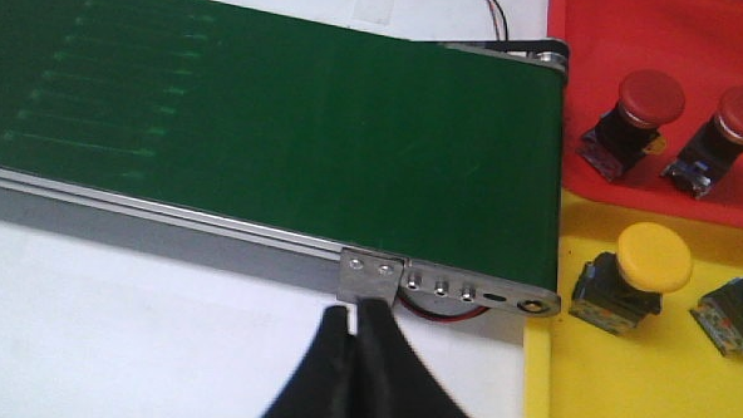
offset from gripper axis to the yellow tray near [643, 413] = Right 15.9 centimeters, down 17.1 centimeters.
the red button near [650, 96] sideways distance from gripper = Right 17.0 centimeters.
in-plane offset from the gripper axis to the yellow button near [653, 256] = Right 14.8 centimeters, down 7.3 centimeters.
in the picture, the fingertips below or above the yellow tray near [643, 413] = Above.
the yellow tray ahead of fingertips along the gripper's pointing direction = 18.3 centimeters.
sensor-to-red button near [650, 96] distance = 36.2 centimeters.
